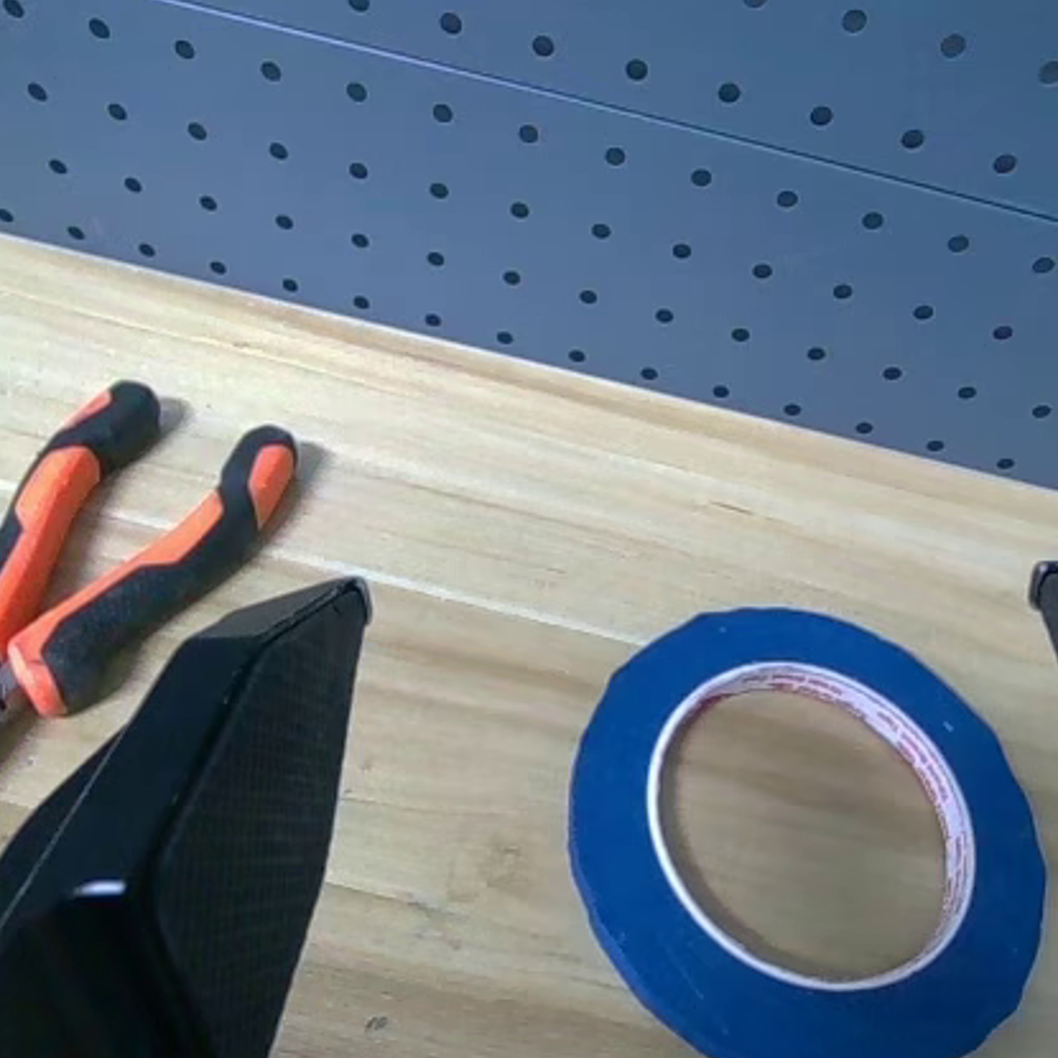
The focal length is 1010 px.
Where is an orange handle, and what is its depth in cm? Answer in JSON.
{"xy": [62, 653], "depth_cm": 21.9}
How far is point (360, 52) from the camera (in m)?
0.256
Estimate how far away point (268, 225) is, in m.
0.304
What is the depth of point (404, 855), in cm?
21.7
